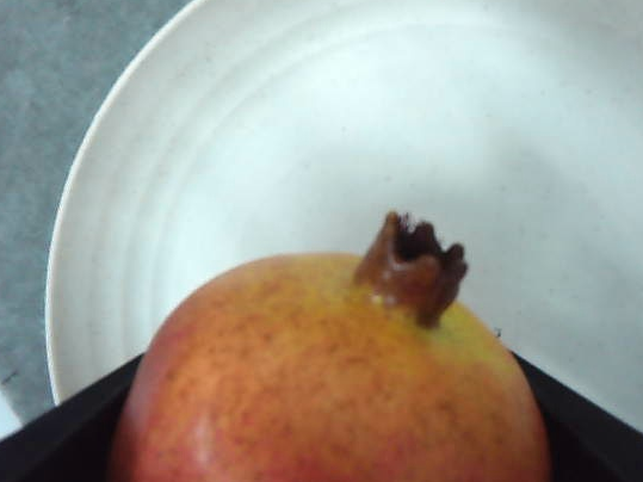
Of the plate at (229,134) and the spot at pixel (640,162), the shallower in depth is the spot at pixel (640,162).
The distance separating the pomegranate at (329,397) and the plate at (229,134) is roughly 10.4 centimetres.
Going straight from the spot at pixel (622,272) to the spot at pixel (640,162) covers 2.7 centimetres.
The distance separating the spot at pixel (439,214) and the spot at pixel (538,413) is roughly 6.5 centimetres.
